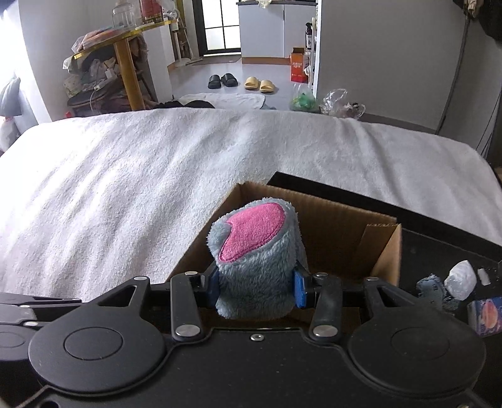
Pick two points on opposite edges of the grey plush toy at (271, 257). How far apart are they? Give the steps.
Actual span ≈ 5.0 cm
Endpoints: (216, 265), (305, 253)
Apparent span = sqrt((305 - 216)^2 + (265 - 253)^2) = 90 px
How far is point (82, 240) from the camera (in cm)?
29.0
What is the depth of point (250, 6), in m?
1.69
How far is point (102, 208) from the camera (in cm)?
33.2
